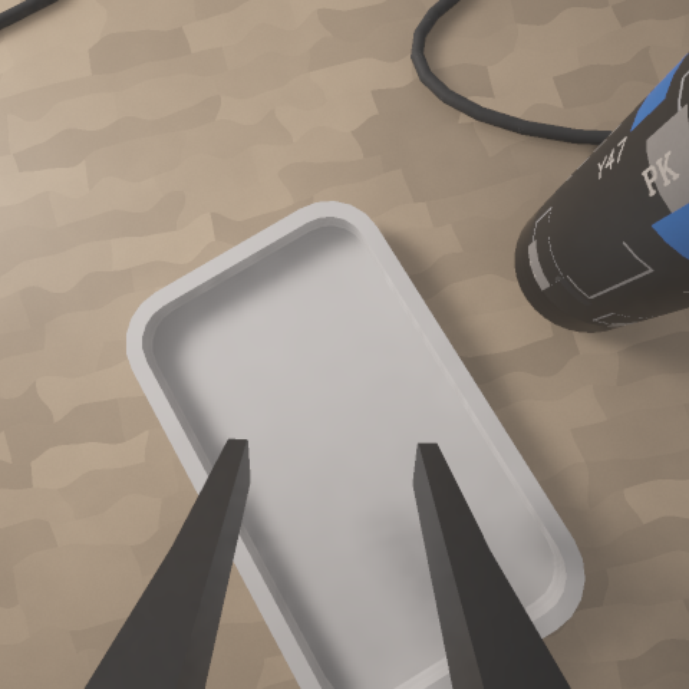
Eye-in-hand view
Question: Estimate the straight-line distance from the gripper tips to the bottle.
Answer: 10.5 centimetres

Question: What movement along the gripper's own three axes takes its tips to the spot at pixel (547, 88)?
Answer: right by 8.5 centimetres, then up by 10.1 centimetres, then forward by 10.4 centimetres

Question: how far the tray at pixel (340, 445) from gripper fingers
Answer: 3.3 centimetres

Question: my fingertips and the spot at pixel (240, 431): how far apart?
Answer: 4.8 centimetres

